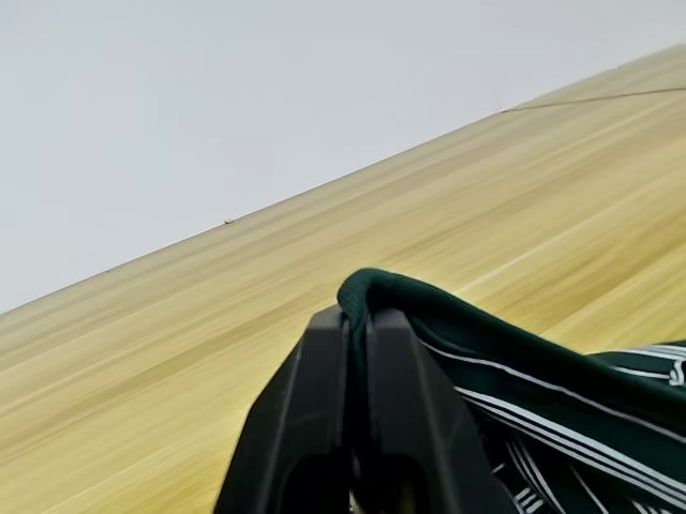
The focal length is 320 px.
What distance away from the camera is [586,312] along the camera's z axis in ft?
0.781

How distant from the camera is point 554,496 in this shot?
0.137 meters

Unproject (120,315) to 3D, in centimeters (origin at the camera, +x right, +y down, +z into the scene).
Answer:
(-31.3, 5.1, 44.6)

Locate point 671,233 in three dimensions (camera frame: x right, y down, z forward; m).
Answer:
(0.282, -0.039, 0.281)

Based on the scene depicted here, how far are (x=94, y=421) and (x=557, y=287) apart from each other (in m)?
0.403

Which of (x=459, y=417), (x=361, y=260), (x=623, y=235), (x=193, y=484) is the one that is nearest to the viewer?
(x=459, y=417)

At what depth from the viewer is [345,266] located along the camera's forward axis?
0.392 meters

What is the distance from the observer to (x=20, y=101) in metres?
0.543

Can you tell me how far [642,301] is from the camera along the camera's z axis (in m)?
0.233

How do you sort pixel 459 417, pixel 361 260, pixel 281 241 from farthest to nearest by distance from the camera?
pixel 281 241
pixel 361 260
pixel 459 417

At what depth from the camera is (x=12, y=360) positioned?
41.6 centimetres

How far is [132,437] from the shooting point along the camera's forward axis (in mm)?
247

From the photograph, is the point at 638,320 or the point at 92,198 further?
the point at 92,198

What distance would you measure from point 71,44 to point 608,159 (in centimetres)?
86.6

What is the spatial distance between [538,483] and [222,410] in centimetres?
20.9

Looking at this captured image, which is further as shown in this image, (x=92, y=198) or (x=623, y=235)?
(x=92, y=198)

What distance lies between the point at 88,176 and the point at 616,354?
823 mm

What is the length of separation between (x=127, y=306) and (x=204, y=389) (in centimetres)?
28.1

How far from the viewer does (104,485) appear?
216 mm

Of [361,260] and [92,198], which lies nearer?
[361,260]

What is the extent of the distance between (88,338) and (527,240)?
20.89 inches

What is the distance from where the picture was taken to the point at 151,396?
0.282 m

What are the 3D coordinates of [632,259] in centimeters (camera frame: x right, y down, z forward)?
(23.6, -1.6, 26.9)
